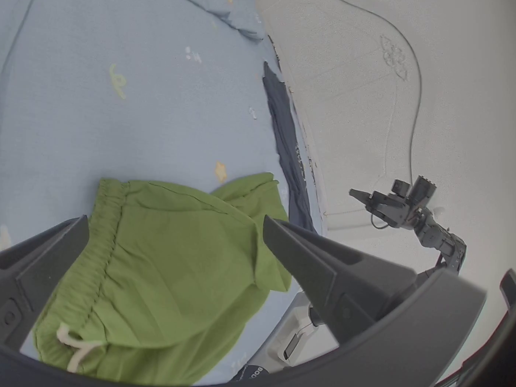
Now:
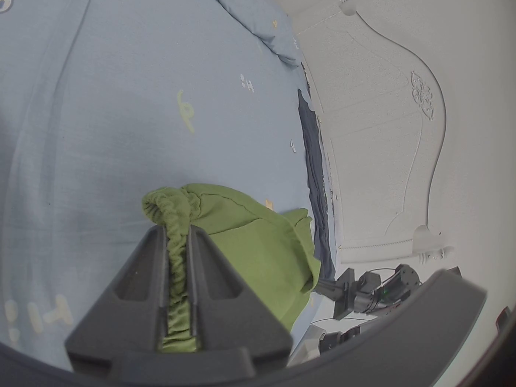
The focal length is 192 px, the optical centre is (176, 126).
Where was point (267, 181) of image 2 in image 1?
[218, 143]
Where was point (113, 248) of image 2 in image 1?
[47, 189]
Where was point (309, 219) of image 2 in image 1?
[276, 183]
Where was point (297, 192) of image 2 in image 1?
[260, 157]
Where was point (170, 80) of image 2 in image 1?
[102, 55]
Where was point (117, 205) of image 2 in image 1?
[50, 153]
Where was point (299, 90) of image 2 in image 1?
[265, 62]
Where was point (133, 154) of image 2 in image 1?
[65, 114]
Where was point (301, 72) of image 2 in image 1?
[268, 45]
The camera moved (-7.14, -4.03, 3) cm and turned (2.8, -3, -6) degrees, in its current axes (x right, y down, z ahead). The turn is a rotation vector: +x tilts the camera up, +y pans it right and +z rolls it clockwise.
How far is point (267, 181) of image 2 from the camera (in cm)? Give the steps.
Match in image 1: (218, 143)
Lens distortion: too large to triangulate
Depth ≈ 31.8 cm
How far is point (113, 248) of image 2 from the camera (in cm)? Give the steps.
Match in image 1: (47, 189)
Lens distortion: too large to triangulate
Depth ≈ 13.0 cm
